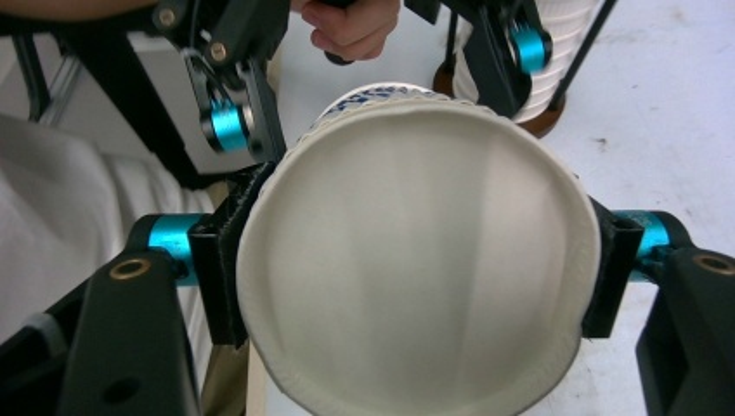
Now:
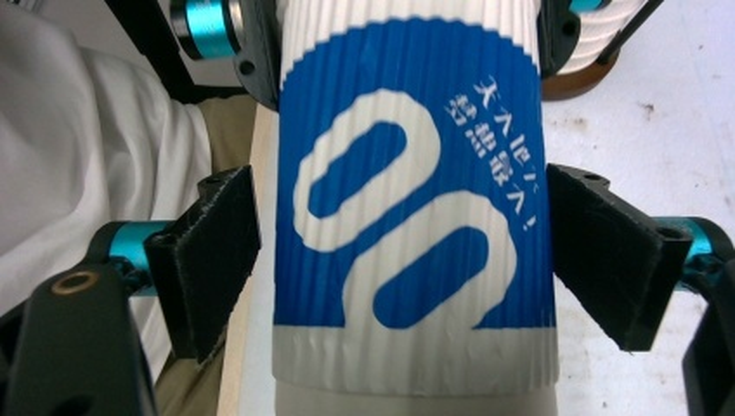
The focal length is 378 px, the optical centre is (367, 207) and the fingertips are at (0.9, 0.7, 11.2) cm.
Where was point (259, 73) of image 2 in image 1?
[266, 150]
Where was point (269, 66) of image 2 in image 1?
[273, 144]
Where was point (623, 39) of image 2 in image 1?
[564, 88]
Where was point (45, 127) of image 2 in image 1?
[74, 225]
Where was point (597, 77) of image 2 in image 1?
[550, 121]
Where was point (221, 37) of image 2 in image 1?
[237, 133]
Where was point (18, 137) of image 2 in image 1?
[52, 236]
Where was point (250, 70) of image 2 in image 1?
[259, 150]
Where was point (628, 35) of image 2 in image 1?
[567, 85]
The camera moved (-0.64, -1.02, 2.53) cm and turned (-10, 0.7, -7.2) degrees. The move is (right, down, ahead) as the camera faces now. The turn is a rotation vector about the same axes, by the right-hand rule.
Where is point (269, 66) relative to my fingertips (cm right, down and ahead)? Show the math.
Match in image 1: (273, 144)
Lens distortion: small
Without the rotation = (273, 144) rotated by (10, -0.7, 7.2) degrees = (277, 61)
Disparity in x = 277 - 269 = 8 px, too small to triangulate
Estimated depth ≈ 9.6 cm
Right of the camera = (x - centre x) · depth / focal length = (269 - 367) · 9.6 / 378 = -2.5 cm
Down from the camera = (y - centre y) · depth / focal length = (66 - 207) · 9.6 / 378 = -3.6 cm
From the fingertips = (right, down, depth) - fingertips = (-2.5, -3.6, 9.6) - (0.9, 0.7, 11.2) = (-3.4, -4.3, -1.6) cm
Would the fingertips close on that exact spot? no
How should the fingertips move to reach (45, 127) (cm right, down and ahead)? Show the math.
Match in image 1: (74, 225)
Lens distortion: small
Without the rotation = (74, 225) rotated by (10, -0.7, 7.2) degrees = (66, 120)
Disparity in x = 66 - 45 = 21 px
Pixels from centre = 66 - 367 = -301 px
Depth = (focal length · move right - pixels from centre · move ahead) / disparity = (378 · (-0.64) - (-301) · 2.53) / 21 = (-241.92 - (-761.53)) / 21 = 519.61 / 21 = 24.7 cm
Right of the camera ≈ -21.2 cm
Down from the camera ≈ -5.3 cm
From the fingertips = (right, down, depth) - fingertips = (-21.2, -5.3, 24.7) - (0.9, 0.7, 11.2) = (-22.1, -6.0, 13.5) cm
Would the fingertips close on that exact spot? no
